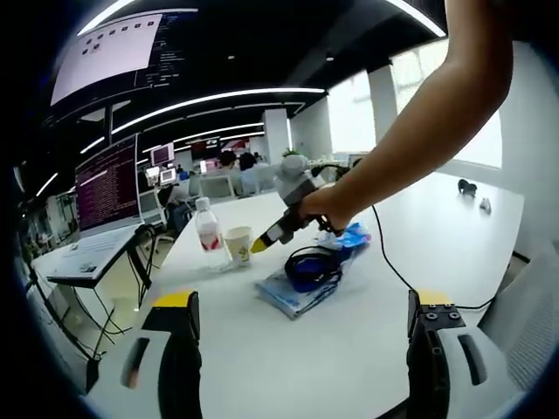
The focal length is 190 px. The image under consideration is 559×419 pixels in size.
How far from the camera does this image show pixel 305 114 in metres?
5.57

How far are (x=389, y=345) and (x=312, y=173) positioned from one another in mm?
303

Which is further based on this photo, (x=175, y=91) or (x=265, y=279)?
(x=175, y=91)

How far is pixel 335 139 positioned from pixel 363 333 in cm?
485.9

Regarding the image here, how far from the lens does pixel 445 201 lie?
0.71 meters

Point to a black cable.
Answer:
[396, 273]

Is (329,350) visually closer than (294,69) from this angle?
Yes

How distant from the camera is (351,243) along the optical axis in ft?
1.40

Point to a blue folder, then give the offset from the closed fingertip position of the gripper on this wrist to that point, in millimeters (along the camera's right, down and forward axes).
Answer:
(288, 297), offset (-13, 96, 187)

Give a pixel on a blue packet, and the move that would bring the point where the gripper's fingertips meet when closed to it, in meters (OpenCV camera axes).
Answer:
(353, 234), offset (0.149, -0.002, 0.345)

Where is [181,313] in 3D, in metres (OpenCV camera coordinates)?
(-0.060, 0.051, 0.072)

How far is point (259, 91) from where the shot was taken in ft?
11.49

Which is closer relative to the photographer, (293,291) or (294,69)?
(293,291)

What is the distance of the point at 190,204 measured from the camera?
8.412 feet

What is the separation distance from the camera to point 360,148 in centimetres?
370.7

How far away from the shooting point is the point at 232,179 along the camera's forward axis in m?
2.11

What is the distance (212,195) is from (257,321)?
2.14 m

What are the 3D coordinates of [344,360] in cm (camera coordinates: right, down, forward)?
(6.2, 19.0, 18.2)

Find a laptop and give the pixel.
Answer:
(110, 188)

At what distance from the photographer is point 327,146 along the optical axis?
4.91 m

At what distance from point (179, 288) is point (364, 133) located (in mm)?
3997
